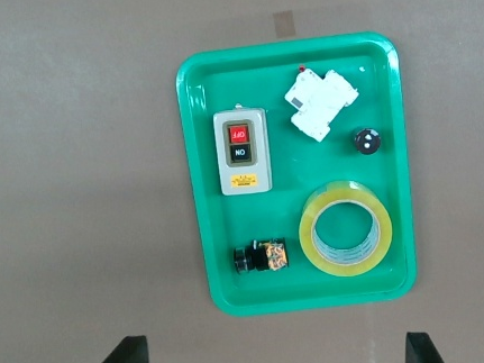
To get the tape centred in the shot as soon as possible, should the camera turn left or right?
right
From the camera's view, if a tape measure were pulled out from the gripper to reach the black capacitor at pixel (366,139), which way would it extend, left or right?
right
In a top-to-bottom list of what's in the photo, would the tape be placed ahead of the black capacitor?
no
